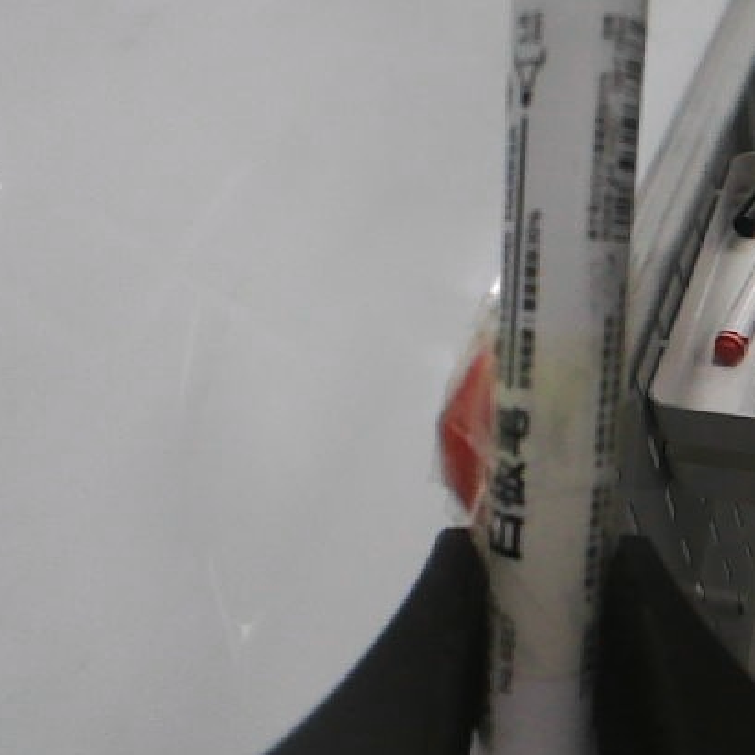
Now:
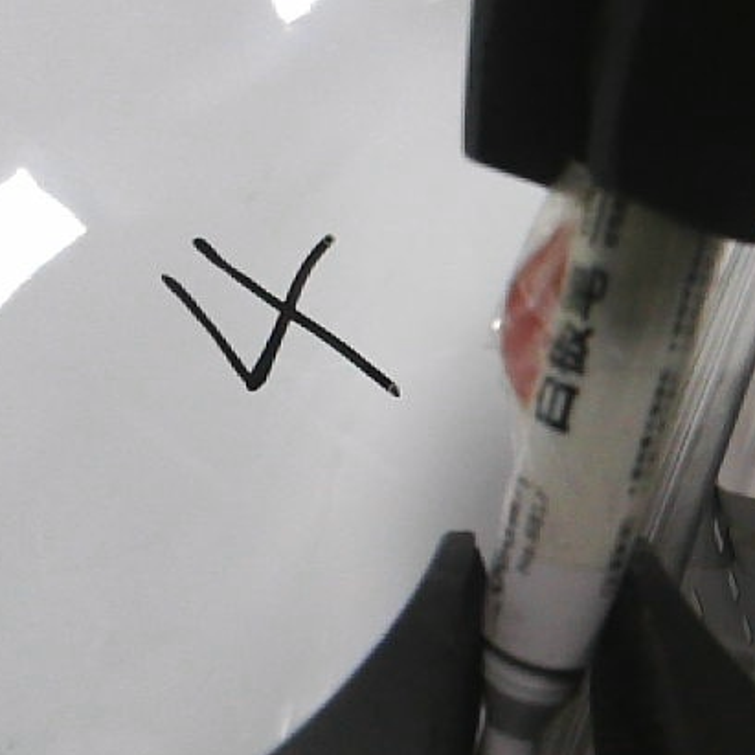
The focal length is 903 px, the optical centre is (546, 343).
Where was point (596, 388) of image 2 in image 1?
moved
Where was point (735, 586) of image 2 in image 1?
[672, 506]
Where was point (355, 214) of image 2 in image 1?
[243, 72]
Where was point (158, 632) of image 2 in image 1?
[15, 500]
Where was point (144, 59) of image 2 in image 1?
out of view
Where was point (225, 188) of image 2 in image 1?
[91, 37]
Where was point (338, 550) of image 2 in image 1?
[226, 418]
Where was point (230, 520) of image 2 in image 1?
[99, 385]
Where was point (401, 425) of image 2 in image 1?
[297, 292]
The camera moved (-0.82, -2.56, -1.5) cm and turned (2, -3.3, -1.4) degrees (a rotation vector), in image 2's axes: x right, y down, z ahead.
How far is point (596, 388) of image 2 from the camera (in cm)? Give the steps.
Match in image 1: it moved, so can't triangulate
Depth by eye ≈ 9.1 cm
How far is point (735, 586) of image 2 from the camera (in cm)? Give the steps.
Match in image 1: (672, 506)
Lens distortion: small
Without the rotation = (672, 506) rotated by (-2, 3.3, 1.4) degrees = (722, 544)
Shift in y = 544 - 586 = -42 px
Pixels from centre = 544 - 343 = 201 px
Depth = (focal length * move down - pixels from centre * move ahead) / shift = (903 * (-2.56) - 201 * (-1.5)) / (-42) = (-2311.68 - (-301.5)) / (-42) = -2010.18 / (-42) = 47.9 cm
